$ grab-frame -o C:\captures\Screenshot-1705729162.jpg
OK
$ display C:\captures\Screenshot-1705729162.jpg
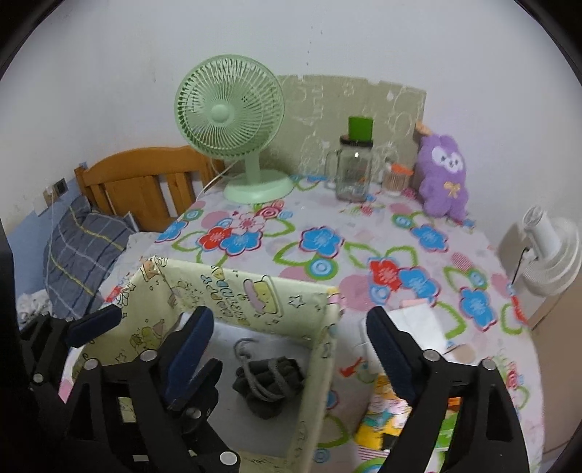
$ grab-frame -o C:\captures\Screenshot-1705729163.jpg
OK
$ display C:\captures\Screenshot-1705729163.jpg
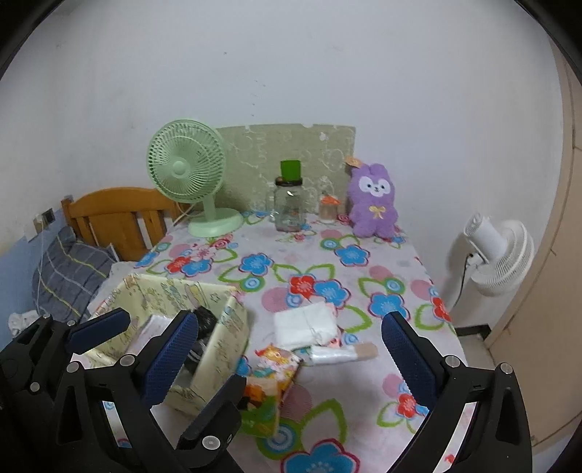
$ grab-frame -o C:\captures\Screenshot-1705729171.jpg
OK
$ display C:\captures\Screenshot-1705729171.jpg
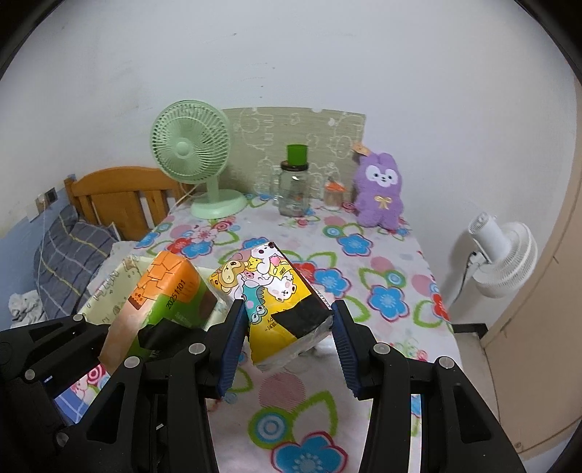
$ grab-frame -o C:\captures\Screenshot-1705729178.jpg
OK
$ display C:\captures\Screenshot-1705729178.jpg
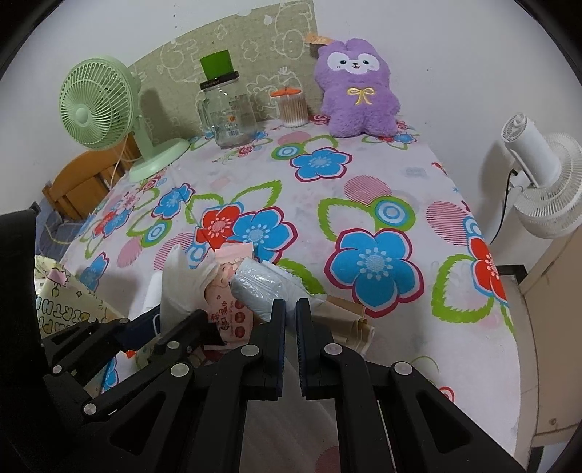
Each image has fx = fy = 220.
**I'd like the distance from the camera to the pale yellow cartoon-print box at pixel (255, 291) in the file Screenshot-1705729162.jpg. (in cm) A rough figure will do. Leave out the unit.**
19

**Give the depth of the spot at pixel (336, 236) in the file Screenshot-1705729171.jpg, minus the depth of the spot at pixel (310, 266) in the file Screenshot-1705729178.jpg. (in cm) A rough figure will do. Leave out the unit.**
34

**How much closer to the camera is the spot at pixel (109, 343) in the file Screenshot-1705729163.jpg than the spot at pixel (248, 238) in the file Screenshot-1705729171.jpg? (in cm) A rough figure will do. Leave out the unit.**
28

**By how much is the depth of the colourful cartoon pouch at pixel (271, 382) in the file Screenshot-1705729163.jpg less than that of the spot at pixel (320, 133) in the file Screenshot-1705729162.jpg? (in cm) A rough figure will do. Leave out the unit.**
31

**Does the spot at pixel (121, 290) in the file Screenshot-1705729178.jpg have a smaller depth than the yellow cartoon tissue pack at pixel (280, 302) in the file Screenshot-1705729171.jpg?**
no

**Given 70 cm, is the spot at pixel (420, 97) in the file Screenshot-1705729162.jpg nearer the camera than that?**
yes

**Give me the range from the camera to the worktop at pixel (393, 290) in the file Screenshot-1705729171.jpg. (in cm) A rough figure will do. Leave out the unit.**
38

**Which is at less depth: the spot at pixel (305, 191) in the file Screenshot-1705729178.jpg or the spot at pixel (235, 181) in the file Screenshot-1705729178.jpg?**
spot at pixel (305, 191) in the file Screenshot-1705729178.jpg

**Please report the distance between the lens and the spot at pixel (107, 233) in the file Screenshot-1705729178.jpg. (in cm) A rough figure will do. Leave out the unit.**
29

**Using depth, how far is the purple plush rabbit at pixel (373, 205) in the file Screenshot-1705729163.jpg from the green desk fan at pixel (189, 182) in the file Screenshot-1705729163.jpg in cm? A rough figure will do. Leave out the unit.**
46

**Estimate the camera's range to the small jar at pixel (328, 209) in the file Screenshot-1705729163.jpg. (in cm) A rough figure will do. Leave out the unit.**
62

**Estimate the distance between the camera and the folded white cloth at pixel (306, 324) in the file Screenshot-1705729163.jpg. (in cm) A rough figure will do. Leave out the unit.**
30

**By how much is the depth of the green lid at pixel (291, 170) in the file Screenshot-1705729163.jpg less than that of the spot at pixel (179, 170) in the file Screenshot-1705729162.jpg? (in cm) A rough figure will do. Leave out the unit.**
11

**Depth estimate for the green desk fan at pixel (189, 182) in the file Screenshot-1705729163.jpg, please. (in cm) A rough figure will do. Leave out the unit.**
47

